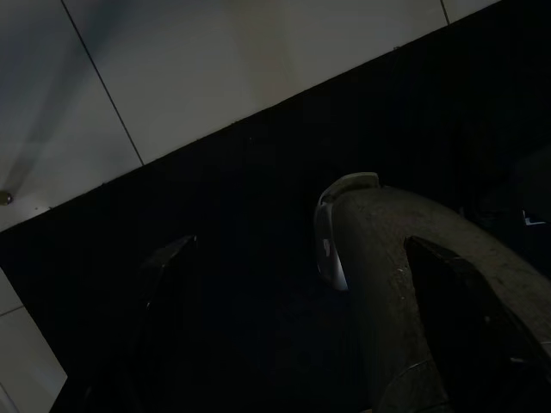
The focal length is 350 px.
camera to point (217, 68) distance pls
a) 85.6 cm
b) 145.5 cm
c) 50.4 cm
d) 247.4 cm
c)
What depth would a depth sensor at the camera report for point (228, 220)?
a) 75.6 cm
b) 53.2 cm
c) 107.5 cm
b)
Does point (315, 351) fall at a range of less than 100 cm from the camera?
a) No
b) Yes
b)
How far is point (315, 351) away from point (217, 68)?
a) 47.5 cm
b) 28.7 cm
a)
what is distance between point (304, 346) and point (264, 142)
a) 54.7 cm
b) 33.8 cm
b)
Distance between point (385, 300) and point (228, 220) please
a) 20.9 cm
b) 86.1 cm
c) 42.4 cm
c)
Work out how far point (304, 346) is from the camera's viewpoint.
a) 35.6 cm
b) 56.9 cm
b)
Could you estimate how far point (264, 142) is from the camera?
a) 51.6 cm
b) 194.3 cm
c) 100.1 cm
a)
